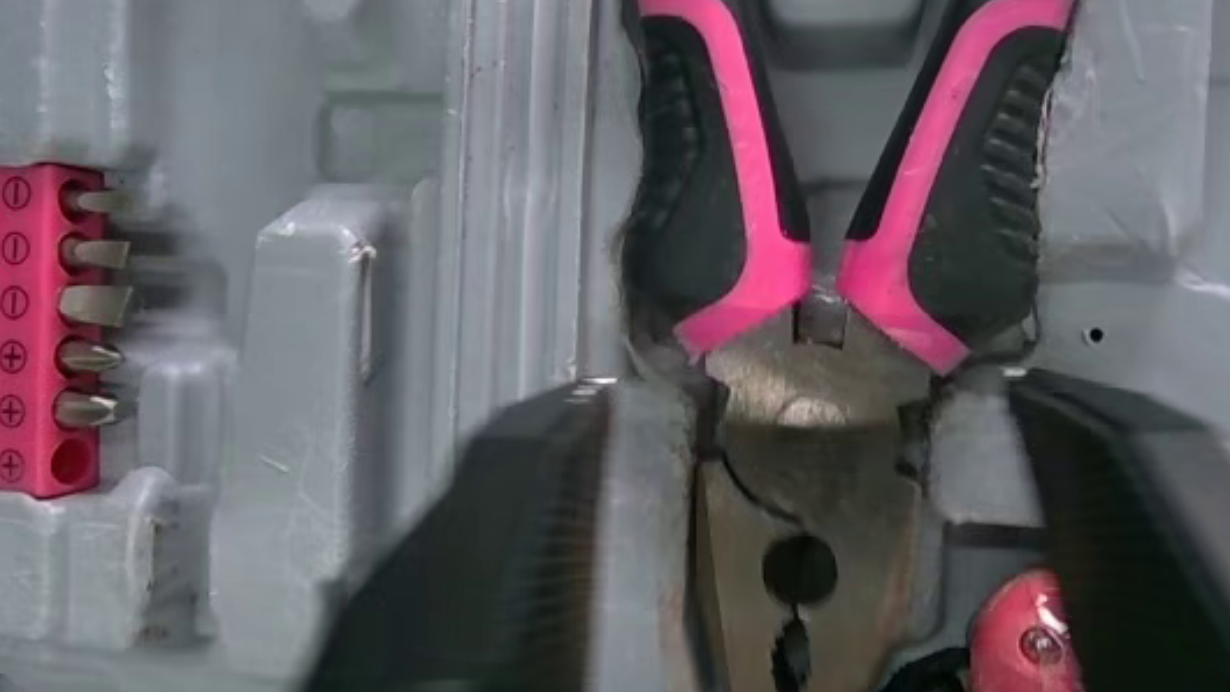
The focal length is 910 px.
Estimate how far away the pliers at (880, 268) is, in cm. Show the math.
Actual size ≈ 4.9 cm
Endpoints: (622, 257), (1035, 276)
Size in the image = √((1035 − 622)² + (276 − 257)²) = 413 px
Distance = focal length × actual size / size in the image = 910 × 4.9 / 413 = 10.8 cm
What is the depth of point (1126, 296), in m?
0.11
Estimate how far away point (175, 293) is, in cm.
13.6
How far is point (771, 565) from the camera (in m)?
0.11
